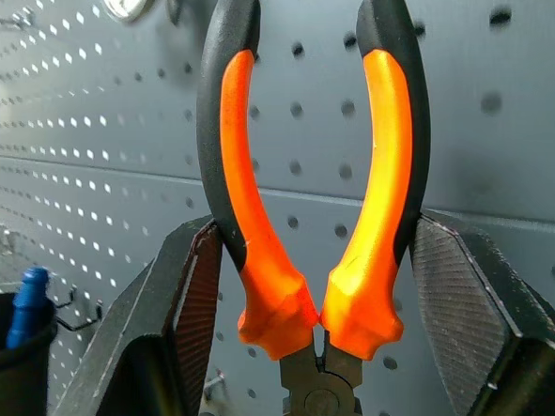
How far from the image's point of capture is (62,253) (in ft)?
1.12

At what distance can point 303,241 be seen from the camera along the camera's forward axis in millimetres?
168

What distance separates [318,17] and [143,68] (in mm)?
123

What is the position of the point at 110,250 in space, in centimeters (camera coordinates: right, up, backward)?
(-12.9, -3.2, -28.4)

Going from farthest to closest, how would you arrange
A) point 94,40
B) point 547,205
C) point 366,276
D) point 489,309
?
point 94,40 → point 547,205 → point 366,276 → point 489,309

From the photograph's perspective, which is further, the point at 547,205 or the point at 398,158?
the point at 547,205

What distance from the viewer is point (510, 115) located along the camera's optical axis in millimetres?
113

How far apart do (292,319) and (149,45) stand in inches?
7.43

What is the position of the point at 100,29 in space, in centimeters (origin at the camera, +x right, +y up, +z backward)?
(-11.5, 11.6, -23.7)

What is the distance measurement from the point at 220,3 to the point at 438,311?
0.08 metres

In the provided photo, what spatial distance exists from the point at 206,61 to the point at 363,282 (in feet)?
0.20

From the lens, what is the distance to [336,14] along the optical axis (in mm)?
138

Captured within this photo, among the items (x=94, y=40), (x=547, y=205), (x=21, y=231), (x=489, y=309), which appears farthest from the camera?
(x=21, y=231)

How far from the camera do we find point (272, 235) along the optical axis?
8.7cm

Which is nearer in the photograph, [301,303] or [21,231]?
[301,303]

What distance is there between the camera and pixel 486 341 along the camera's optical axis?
63 millimetres

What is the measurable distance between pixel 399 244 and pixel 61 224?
13.07 inches

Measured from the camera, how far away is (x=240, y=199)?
0.08 meters

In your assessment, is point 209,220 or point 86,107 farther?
point 86,107

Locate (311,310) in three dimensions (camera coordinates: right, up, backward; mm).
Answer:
(8, -24, -89)

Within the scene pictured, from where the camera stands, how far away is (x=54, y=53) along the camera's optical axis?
0.28 m

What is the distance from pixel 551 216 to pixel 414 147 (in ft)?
0.21

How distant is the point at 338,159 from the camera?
15.1cm
